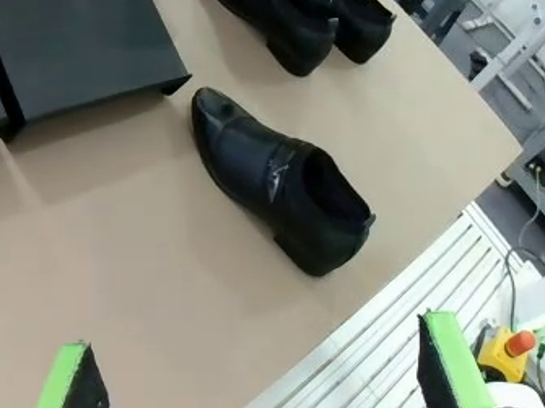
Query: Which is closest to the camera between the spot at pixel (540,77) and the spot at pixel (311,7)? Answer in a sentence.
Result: The spot at pixel (311,7) is closest.
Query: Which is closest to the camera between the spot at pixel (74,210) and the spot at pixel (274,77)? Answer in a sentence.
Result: The spot at pixel (74,210) is closest.
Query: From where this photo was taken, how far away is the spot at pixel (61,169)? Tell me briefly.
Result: Approximately 23.3 in.
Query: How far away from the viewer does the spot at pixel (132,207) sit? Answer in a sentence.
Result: I'd say 24.1 in.
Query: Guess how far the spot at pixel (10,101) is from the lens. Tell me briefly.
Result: Estimated at 21.2 in.
